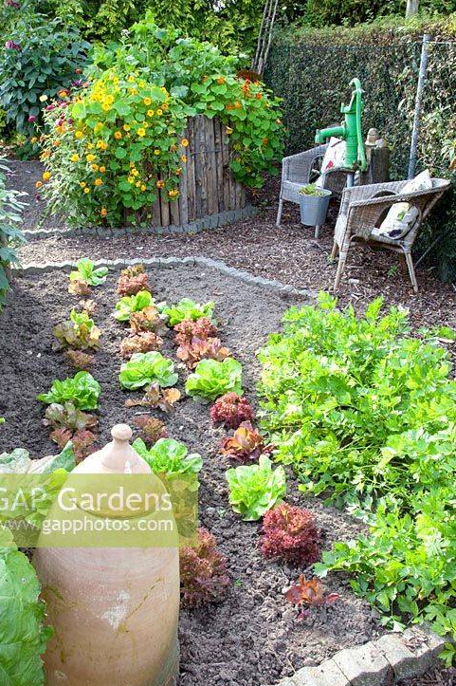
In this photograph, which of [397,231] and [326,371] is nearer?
[326,371]

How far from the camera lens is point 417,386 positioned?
8.99ft

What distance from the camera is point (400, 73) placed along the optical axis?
19.5 feet

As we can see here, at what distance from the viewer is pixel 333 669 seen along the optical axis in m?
2.07

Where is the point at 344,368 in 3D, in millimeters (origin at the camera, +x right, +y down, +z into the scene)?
(542, 119, 3045)

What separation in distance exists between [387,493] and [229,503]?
26.7 inches

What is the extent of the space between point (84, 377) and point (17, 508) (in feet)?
5.48

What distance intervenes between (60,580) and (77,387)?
1784 millimetres

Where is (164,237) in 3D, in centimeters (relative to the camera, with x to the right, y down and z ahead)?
(-63, -104, 644)

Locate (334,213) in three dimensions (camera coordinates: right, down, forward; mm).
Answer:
(1173, -1436, 7205)

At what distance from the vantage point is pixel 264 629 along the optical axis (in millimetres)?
2259

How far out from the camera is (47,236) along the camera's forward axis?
6300 millimetres

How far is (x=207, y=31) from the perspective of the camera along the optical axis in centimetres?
1012

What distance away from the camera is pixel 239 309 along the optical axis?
469 centimetres

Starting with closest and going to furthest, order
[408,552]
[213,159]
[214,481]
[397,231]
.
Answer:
[408,552] < [214,481] < [397,231] < [213,159]

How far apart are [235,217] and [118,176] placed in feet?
4.90

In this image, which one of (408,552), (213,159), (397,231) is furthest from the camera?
(213,159)

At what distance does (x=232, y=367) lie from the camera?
3.63 metres

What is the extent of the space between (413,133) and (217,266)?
208cm

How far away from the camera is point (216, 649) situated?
85.4 inches

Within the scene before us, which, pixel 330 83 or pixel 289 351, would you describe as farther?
pixel 330 83

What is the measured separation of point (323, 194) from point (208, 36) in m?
5.19

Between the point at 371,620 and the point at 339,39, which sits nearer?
the point at 371,620
